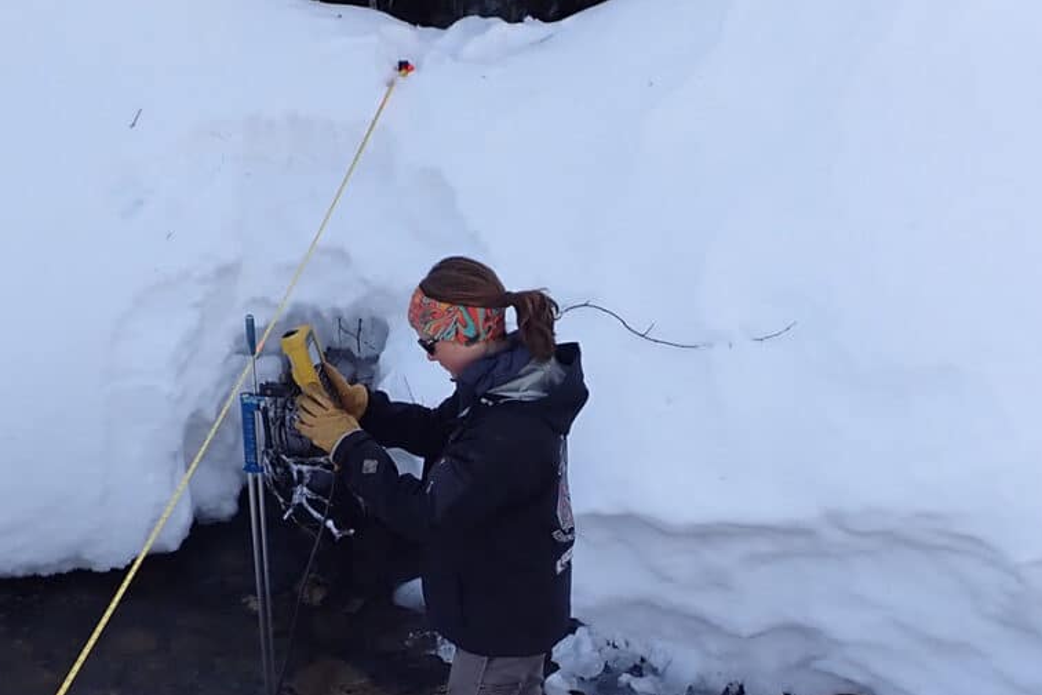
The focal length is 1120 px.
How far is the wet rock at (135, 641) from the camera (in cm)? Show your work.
Edges: (101, 645), (162, 653)
Real size ≈ 22.3 cm
Size in pixels = √((162 − 101)² + (653 − 645)²) = 62 px
Distance from the camera = focal length × real size ÷ size in pixels = 1120 × 22.3 ÷ 62 = 402.8 cm
